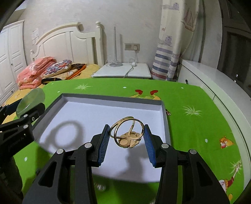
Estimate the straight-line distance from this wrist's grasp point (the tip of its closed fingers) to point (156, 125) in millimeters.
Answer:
92

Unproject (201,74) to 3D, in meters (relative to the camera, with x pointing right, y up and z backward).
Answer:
(0.356, 0.141, -0.340)

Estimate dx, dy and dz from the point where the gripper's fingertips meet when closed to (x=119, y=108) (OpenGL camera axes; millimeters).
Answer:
(-17, 25, -109)

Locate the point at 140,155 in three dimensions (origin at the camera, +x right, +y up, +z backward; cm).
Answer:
(2.5, -8.8, -14.5)

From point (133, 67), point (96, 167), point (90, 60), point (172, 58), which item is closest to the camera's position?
point (96, 167)

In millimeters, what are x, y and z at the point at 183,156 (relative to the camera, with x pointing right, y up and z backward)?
(48, -44, -62)

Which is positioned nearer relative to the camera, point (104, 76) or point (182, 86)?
point (182, 86)

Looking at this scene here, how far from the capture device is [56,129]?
18.2cm

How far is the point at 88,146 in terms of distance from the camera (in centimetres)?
7.2

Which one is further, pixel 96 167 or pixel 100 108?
pixel 100 108

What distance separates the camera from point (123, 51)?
1.030 m

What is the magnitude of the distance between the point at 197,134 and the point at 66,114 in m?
0.328

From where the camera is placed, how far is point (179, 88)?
12.73 inches

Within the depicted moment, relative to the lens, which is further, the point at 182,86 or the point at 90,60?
the point at 90,60

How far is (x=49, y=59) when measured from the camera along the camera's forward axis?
973 millimetres

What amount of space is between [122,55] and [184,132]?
111.0 centimetres

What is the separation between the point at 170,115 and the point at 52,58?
1619 millimetres

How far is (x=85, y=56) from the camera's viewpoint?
1.060m

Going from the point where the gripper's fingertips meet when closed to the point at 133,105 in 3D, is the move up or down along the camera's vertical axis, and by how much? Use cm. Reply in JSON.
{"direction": "up", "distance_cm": 3.2}

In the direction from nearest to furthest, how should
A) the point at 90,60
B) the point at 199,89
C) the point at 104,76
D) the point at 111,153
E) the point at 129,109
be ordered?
the point at 111,153
the point at 129,109
the point at 199,89
the point at 104,76
the point at 90,60

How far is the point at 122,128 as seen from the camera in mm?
186

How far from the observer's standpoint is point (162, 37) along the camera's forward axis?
25.24 inches

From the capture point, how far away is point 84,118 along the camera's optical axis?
0.703ft

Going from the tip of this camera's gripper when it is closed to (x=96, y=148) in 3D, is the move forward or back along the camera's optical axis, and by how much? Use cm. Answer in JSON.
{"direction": "back", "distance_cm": 5.6}

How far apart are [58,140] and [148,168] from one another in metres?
0.185

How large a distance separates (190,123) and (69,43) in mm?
1454

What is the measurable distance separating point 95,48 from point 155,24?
770mm
